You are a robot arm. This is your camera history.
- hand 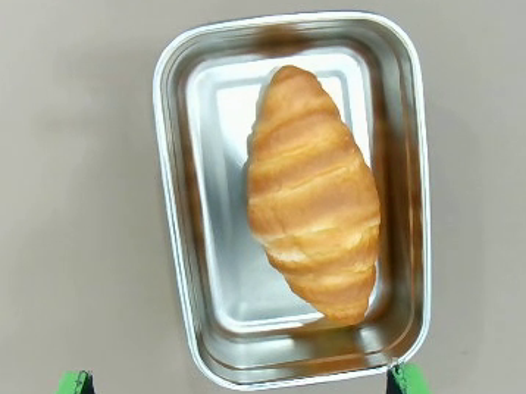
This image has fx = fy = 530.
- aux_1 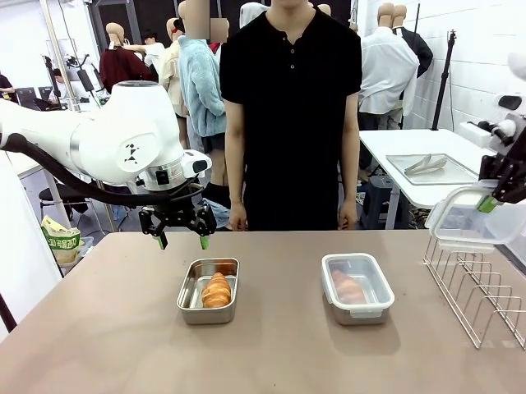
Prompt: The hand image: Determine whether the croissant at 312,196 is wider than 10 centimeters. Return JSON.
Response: {"answer": false}

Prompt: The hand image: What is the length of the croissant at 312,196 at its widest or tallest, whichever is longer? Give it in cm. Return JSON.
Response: {"answer_cm": 12.6}

